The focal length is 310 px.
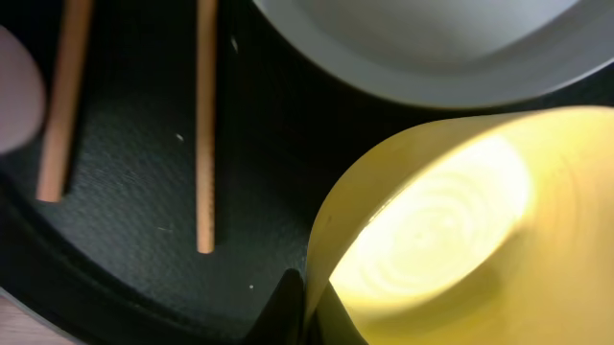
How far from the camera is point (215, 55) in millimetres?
134

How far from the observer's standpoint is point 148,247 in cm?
15.8

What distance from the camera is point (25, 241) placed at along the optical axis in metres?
0.153

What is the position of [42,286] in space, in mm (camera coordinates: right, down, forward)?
(-128, 56, 151)

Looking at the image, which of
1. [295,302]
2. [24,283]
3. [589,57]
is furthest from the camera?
[24,283]

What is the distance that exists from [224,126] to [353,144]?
0.059m

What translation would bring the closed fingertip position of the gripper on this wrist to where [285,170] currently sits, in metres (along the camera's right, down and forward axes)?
(-0.009, -0.036, 0.052)

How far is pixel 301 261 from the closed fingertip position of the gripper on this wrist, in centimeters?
6.4

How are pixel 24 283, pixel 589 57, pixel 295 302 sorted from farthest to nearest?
pixel 24 283 → pixel 589 57 → pixel 295 302

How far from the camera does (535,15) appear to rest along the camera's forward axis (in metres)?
0.128

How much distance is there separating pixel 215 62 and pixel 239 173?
0.166ft

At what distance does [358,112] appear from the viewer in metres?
0.139

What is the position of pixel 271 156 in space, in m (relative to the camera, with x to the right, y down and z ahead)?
(-0.015, -0.007, 0.145)

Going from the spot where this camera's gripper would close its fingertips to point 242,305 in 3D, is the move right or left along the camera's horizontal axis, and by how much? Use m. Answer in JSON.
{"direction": "left", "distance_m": 0.033}

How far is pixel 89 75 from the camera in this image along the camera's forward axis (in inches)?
5.39

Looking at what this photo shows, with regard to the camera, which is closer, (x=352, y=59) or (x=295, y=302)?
(x=295, y=302)

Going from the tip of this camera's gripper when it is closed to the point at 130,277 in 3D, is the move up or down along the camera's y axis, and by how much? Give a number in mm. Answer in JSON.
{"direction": "down", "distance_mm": 21}

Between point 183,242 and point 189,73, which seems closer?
point 189,73

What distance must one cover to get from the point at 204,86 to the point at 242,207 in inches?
2.30

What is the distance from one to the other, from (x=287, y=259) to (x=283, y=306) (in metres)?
0.090

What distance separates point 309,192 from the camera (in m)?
0.149

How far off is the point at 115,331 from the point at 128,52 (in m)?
0.137

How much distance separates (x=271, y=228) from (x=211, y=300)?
0.054 meters

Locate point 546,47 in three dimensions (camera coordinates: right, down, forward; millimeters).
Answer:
(102, -52, 130)

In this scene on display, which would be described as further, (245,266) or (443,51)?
(245,266)

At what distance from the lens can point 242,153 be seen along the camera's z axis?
145 mm

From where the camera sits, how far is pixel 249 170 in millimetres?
147
